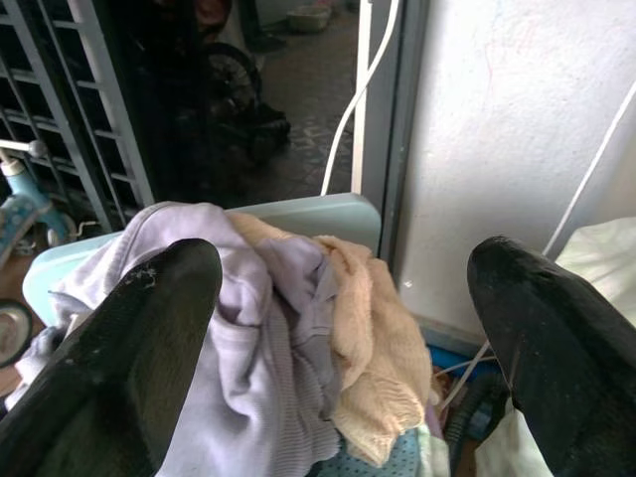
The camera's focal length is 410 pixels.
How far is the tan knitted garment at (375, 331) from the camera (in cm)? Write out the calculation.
Real size ≈ 16.3 cm
Edges: (367, 248), (388, 457)
Apparent size = √((388 − 367)² + (457 − 248)²) = 210 px
Distance from the camera = focal length × real size / apparent size = 410 × 16.3 / 210 = 31.8 cm
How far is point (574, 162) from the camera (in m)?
0.683
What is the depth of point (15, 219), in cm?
105.1
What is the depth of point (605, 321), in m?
0.064
